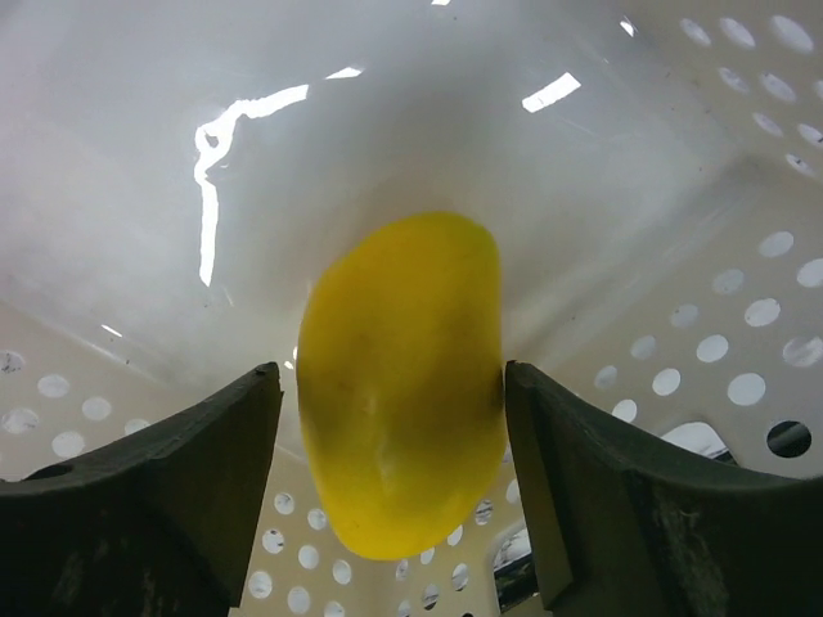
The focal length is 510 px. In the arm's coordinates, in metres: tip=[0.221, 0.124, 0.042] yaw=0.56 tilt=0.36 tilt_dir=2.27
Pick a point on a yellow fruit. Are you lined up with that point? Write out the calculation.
Yellow fruit: pixel (401, 378)
Spot straight below the gripper: (395, 378)
Offset right in the image ~ 0.004 m
Offset up in the image ~ 0.014 m
Image right, in the arm's axes = (cos(yaw), sin(yaw)) = (cos(0.56), sin(0.56)) = (0.847, 0.531)
Image up, in the arm's axes = (-sin(yaw), cos(yaw)) = (-0.531, 0.847)
Move = offset right * image right + offset up * image up = 0.004 * (0.847, 0.531) + 0.014 * (-0.531, 0.847) = (-0.004, 0.014) m
New position = tip + move = (0.221, 0.124) + (-0.004, 0.014) = (0.217, 0.138) m
Length of the move = sqrt((-0.004)**2 + 0.014**2) = 0.015 m
Lined up (within 0.02 m)? 0.015 < 0.02, so yes
